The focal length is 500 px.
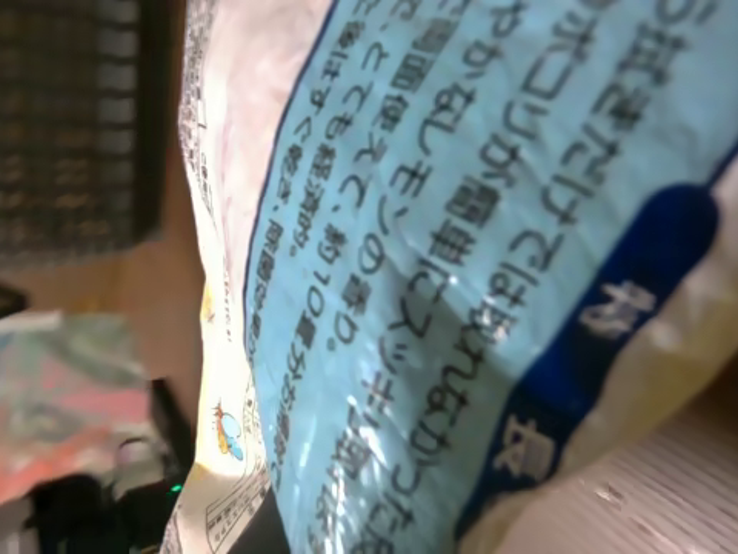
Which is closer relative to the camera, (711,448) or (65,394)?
(711,448)

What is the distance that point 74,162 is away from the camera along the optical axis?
1.777 ft

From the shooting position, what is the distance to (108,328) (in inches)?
39.19

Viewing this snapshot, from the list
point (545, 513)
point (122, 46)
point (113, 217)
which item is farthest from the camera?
point (113, 217)

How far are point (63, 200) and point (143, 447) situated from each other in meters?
0.304

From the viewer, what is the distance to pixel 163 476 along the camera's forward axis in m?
0.541

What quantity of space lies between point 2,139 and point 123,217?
0.501 ft

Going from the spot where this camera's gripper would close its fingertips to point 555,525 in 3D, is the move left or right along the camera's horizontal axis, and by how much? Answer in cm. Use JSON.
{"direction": "right", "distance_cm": 7.7}

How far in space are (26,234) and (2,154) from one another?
0.297ft

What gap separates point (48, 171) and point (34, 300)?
47.3cm

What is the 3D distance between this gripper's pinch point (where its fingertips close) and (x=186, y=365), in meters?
0.537

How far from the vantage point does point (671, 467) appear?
160mm

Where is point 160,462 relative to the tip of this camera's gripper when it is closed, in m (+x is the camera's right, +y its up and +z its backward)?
(-0.233, -0.179, -0.463)

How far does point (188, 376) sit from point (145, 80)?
0.351 meters

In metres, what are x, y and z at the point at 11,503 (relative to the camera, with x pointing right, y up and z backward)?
(-0.342, -0.218, -0.451)

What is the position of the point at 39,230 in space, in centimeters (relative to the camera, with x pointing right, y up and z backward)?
(-37.6, 5.4, -54.0)

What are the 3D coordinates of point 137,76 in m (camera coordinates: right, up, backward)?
(-0.269, 0.233, -0.557)

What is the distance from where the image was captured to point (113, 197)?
1.915 feet

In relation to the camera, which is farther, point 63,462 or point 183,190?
point 63,462

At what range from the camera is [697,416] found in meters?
0.153

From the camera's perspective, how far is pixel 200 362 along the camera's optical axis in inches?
21.15

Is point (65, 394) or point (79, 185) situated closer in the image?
point (79, 185)

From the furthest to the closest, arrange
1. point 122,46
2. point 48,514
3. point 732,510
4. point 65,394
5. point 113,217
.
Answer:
point 65,394 > point 113,217 > point 122,46 > point 48,514 > point 732,510

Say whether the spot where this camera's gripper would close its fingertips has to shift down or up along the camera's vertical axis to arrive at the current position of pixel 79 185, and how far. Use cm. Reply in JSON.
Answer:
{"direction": "up", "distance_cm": 14.1}

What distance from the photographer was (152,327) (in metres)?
0.715

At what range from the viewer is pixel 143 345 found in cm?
77.1

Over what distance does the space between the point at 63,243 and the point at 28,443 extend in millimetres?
670
